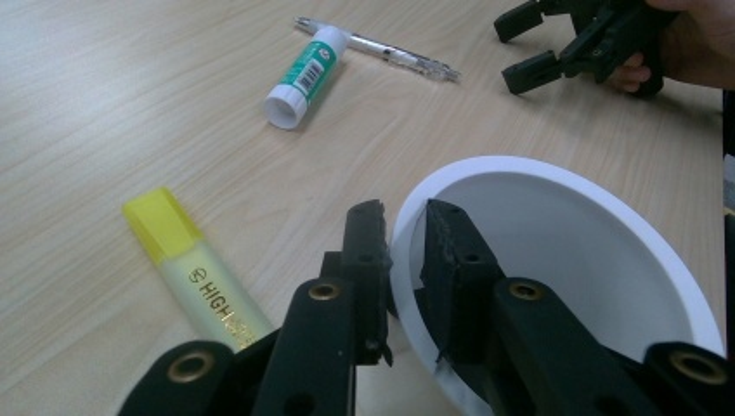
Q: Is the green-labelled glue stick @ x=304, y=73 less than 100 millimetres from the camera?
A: No.
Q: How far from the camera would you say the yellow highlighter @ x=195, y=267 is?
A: 171 millimetres.
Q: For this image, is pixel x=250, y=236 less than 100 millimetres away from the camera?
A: No.
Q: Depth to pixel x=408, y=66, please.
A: 315 millimetres.
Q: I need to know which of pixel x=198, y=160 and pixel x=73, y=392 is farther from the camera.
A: Pixel x=198, y=160.
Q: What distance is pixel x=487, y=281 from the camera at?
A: 76 millimetres.
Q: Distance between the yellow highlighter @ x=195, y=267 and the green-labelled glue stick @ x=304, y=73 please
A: 144 millimetres.
